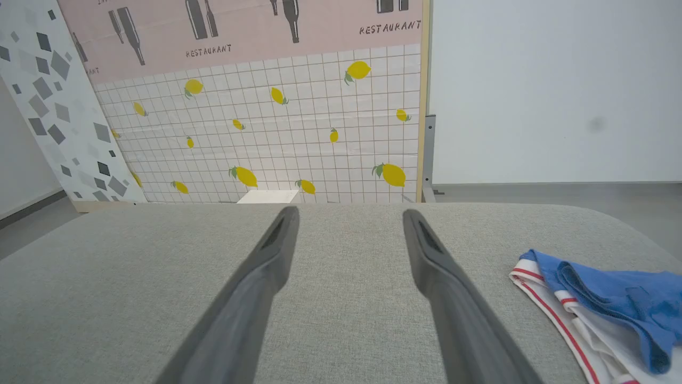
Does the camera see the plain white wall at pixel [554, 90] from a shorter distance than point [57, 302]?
no

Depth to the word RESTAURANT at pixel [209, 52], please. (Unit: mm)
880

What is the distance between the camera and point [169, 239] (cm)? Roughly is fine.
42

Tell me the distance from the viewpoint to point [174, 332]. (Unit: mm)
266

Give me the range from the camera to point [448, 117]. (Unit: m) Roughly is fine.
1.02

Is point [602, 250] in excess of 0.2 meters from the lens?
yes

